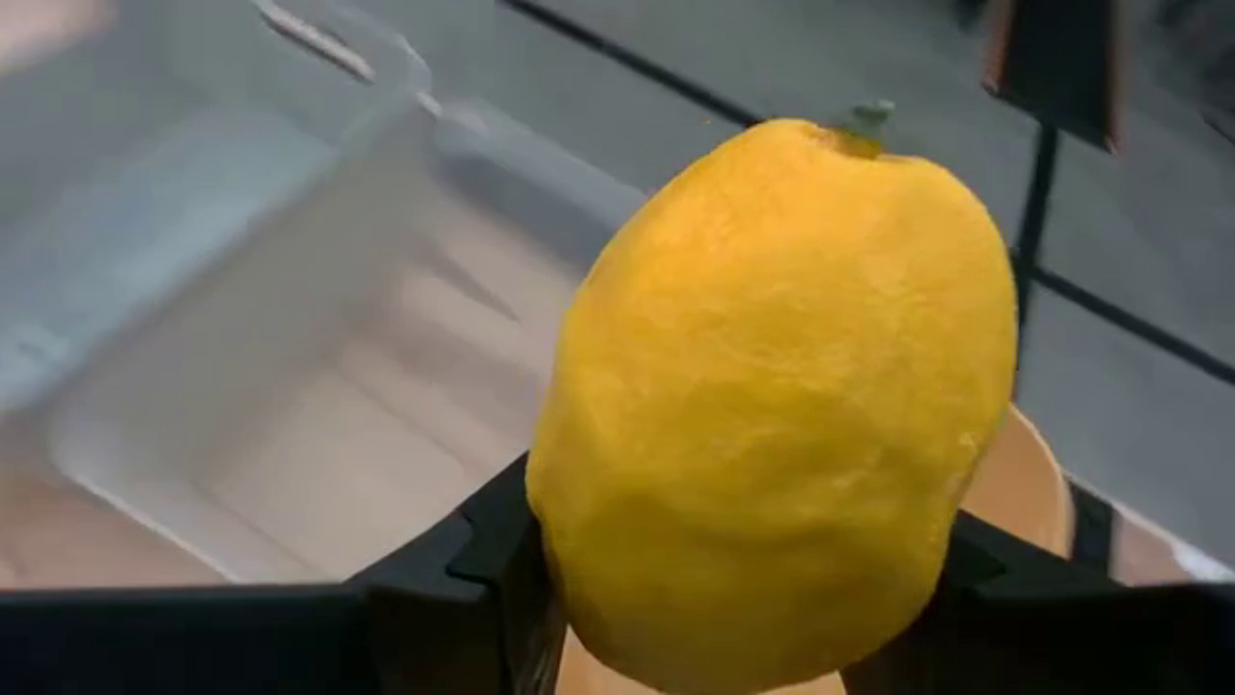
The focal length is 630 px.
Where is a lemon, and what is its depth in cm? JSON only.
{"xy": [774, 404], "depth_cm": 5.5}
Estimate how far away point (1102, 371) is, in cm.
154.6
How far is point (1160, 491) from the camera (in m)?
1.382
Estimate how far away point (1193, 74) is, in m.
2.532
